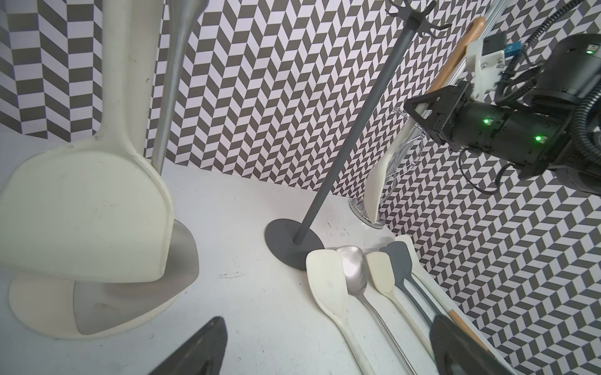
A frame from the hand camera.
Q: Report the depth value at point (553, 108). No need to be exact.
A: About 23 cm.
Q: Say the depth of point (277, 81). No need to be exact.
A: About 47 cm.
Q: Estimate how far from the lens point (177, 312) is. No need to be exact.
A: About 25 cm.
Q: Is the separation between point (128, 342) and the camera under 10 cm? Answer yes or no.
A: No.
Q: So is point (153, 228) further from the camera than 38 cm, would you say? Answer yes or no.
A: No.
